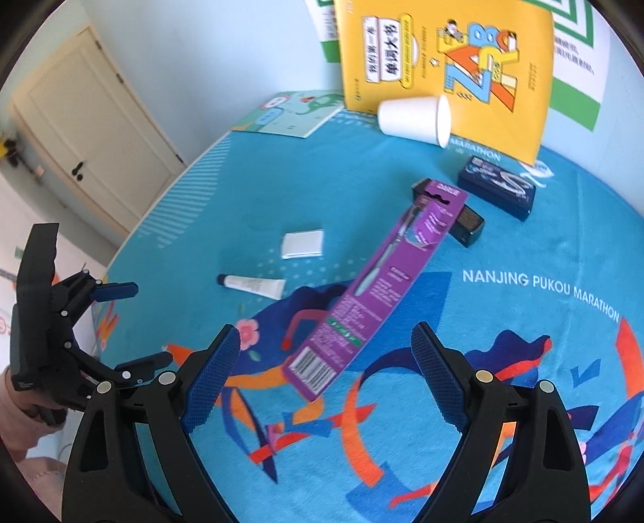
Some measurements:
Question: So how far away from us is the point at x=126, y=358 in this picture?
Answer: 25.4cm, roughly.

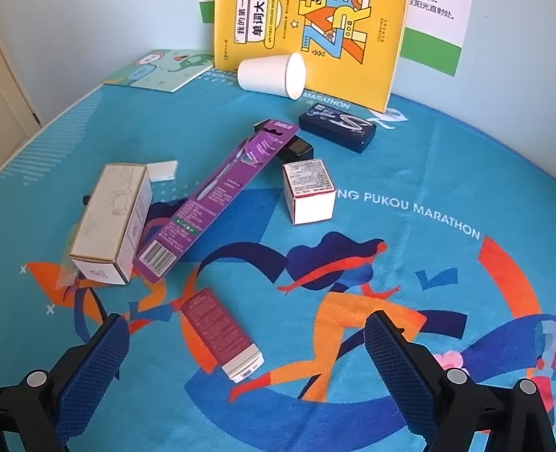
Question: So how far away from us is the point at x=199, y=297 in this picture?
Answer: 21.2cm, roughly.

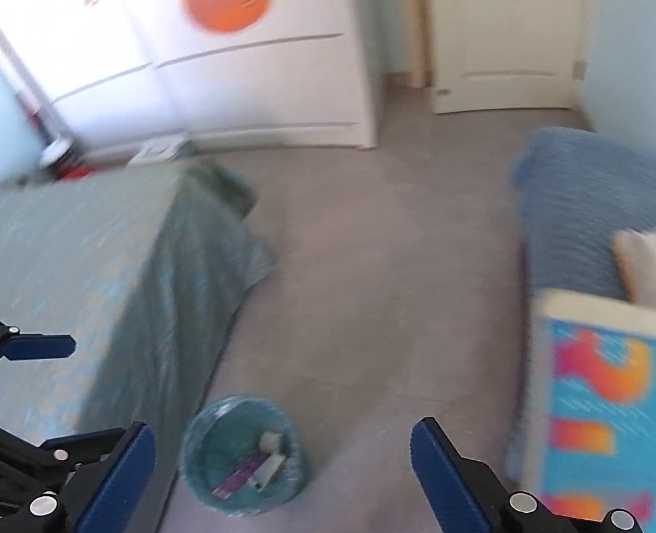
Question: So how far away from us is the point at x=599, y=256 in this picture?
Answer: 59.4cm, roughly.

